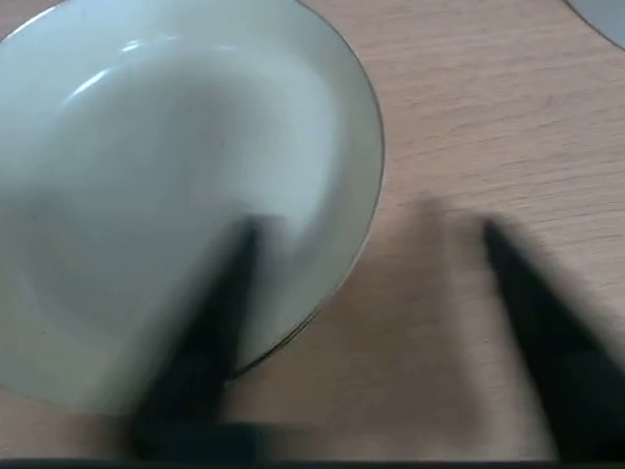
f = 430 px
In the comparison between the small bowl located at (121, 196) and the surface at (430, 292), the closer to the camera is the surface at (430, 292).
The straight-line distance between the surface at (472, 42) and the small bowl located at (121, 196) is 14.4 cm.
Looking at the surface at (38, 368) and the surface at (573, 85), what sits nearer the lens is the surface at (38, 368).
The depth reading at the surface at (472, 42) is 16.0 cm.
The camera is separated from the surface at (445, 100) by 15.3 cm.
